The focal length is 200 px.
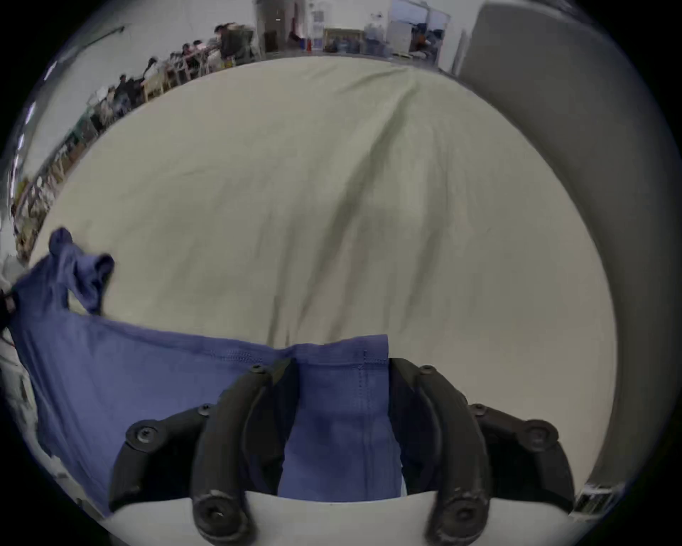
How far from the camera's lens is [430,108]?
17.7 cm

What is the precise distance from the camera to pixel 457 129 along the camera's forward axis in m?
0.179

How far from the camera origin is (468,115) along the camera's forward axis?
0.182 m

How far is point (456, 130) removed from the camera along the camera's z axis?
179mm
